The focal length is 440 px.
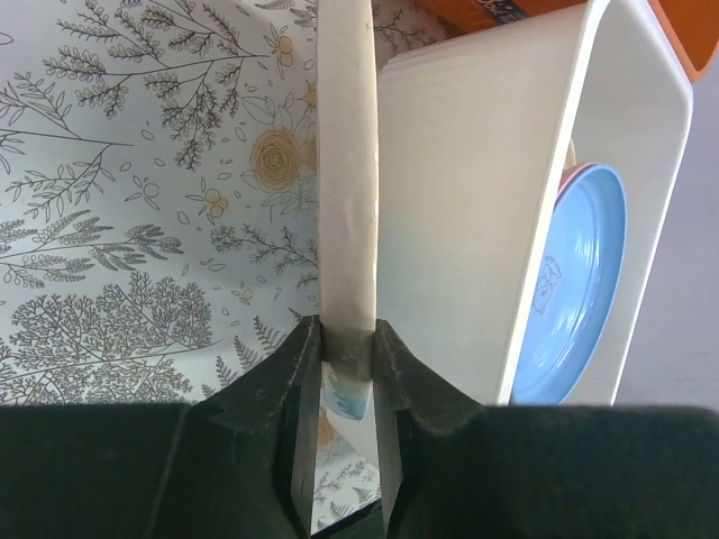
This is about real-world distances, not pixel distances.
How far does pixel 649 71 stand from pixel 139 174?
34.0cm

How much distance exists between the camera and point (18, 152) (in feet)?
0.647

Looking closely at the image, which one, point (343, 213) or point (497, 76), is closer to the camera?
point (343, 213)

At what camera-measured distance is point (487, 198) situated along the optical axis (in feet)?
0.753

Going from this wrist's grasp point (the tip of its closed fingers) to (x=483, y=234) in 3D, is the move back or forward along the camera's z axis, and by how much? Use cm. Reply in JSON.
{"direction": "forward", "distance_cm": 8.2}

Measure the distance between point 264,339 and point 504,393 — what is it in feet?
0.565

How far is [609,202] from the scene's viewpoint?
14.13 inches

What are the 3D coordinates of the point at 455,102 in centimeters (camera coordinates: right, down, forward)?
(6.0, -9.8, 25.1)

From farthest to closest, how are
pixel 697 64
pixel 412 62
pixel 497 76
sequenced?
pixel 697 64
pixel 412 62
pixel 497 76

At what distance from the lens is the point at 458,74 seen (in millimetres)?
252

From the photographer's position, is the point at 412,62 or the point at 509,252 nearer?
the point at 509,252

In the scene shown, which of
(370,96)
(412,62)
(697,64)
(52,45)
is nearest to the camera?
(370,96)

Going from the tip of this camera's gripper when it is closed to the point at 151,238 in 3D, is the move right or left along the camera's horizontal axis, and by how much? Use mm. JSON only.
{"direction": "left", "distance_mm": 111}

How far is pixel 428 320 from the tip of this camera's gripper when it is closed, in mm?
125

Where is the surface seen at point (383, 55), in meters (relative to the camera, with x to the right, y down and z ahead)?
(0.025, -0.168, 0.338)

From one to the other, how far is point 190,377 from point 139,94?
0.563 feet

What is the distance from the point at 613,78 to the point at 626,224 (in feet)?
0.404

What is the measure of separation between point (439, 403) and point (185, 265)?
22.3cm

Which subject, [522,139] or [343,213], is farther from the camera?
[522,139]

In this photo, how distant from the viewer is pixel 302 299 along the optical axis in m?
0.340

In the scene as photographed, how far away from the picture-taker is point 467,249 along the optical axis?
0.785ft

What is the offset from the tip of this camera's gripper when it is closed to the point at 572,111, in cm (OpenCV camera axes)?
(10.3, -9.2, 5.0)

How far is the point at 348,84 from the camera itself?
115mm

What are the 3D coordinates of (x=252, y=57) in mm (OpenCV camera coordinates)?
(-59, -130, 264)

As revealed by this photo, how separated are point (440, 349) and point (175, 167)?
0.604 feet

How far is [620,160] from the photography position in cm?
40.3

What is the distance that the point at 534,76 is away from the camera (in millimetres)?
211
